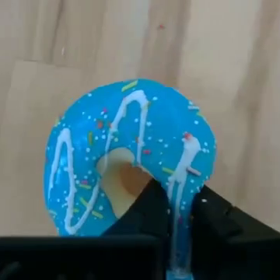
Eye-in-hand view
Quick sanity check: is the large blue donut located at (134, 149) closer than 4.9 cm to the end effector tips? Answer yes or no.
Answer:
Yes
